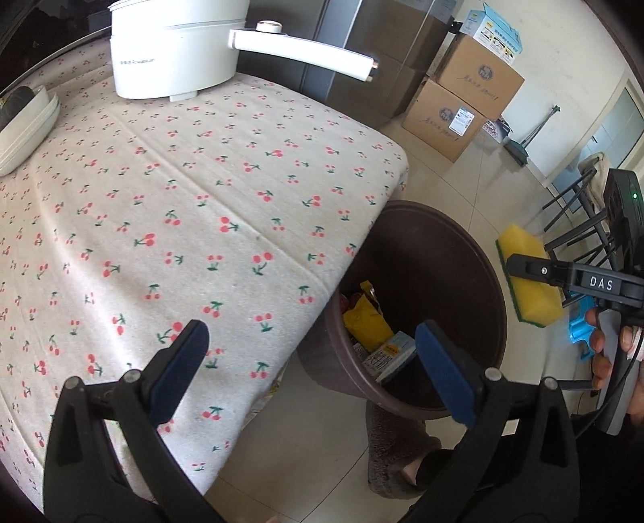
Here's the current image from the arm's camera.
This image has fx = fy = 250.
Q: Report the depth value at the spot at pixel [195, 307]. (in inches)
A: Roughly 5.5 inches from the viewpoint.
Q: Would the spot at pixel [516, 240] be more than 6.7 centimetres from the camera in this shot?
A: Yep.
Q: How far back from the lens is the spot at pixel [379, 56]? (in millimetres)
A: The depth is 447 millimetres.
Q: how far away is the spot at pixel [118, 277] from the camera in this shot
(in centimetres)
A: About 13.4 centimetres from the camera.
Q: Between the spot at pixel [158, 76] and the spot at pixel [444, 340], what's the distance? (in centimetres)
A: roughly 39.8 centimetres
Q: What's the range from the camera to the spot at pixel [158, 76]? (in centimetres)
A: Around 21.9 centimetres.
